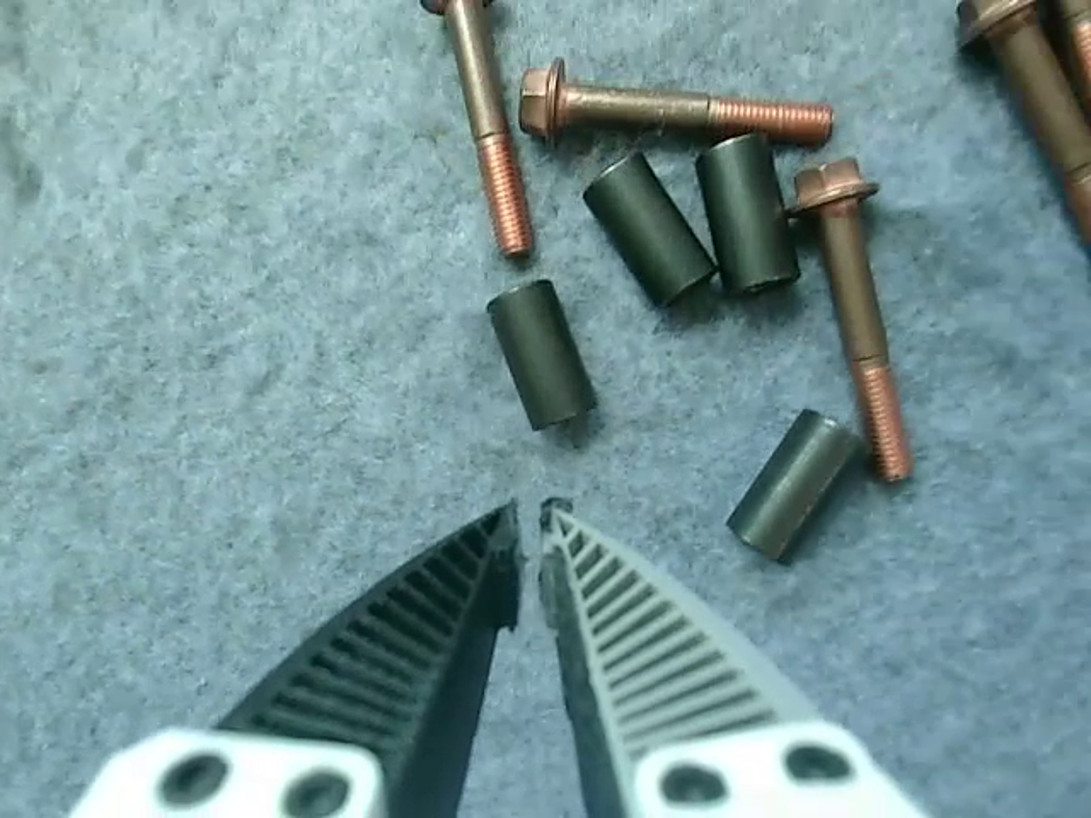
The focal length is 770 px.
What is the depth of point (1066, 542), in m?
0.182
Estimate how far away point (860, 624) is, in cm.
19.0
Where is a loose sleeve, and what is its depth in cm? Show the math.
Location: (542, 357)
Opposite edges: (515, 288), (567, 421)
Size in the image = √((567 − 515)² + (421 − 288)²) = 143 px
True size ≈ 3.5 cm
Depth = focal length × true size / size in the image = 770 × 3.5 / 143 = 18.8 cm
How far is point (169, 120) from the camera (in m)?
0.219
